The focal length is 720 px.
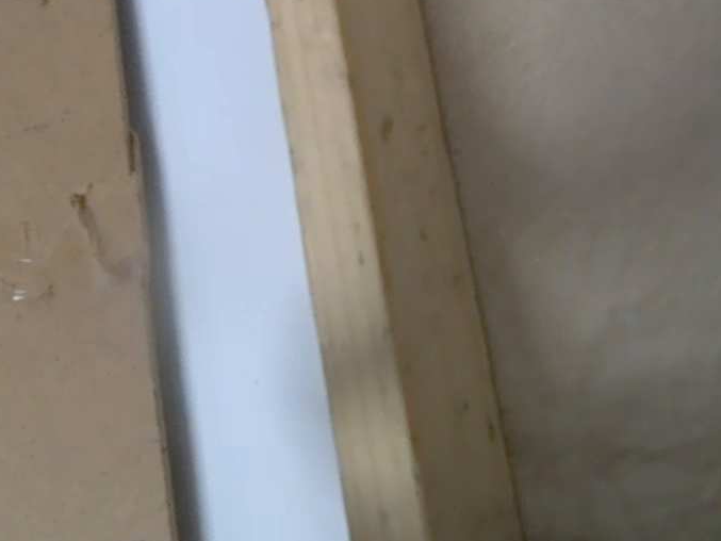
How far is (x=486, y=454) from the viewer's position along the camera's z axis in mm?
100

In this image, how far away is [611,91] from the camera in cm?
9.2

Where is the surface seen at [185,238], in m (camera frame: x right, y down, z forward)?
(-0.034, -0.006, 0.139)

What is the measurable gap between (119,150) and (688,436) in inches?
4.36

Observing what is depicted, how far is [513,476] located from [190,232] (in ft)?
0.237

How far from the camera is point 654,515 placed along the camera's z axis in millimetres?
93

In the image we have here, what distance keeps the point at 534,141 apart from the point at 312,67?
32 mm

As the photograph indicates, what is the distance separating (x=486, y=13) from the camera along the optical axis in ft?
0.337

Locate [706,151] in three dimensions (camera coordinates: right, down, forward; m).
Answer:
(0.041, -0.013, 0.085)

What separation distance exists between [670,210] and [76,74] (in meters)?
0.118

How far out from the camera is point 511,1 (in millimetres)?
100

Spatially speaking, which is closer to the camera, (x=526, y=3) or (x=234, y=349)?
(x=526, y=3)

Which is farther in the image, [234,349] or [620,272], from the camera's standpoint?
[234,349]

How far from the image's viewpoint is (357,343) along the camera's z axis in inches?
3.74

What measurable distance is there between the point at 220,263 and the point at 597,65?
0.075 meters

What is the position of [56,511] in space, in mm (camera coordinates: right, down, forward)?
(-60, 44, 146)

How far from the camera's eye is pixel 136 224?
14.1 cm

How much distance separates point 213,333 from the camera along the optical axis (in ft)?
0.447

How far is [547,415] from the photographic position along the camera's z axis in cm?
10.2
